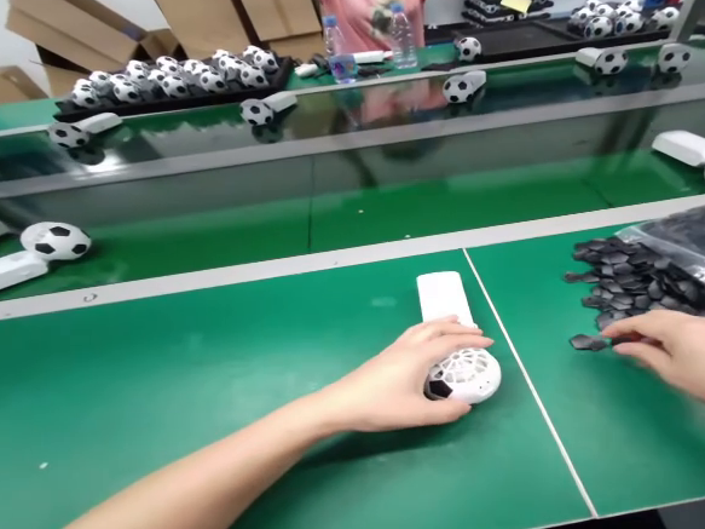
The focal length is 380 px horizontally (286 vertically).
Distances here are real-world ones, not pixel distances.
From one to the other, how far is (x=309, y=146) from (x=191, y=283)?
46.96 inches

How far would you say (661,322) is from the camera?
9.07 inches

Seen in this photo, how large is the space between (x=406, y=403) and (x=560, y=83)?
45.32 inches

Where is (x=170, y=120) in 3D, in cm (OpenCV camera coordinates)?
(-44.5, -47.7, 114.4)

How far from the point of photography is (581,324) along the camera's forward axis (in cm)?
32.0

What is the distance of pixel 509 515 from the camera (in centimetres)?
22.3

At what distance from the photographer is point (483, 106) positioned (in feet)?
3.587

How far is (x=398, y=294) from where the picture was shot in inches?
16.06

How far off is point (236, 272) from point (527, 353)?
1.128ft

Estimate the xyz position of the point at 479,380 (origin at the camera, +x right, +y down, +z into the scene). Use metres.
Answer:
(0.093, 0.114, 0.255)

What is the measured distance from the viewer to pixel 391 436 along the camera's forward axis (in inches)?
11.00

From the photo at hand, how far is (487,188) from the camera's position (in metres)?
1.342

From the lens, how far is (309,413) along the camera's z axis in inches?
9.05

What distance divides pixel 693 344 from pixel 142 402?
0.483 metres

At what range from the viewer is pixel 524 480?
23.6cm

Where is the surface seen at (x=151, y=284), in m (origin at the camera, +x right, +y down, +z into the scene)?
(-0.229, 0.037, 0.497)

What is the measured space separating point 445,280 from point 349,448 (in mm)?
218
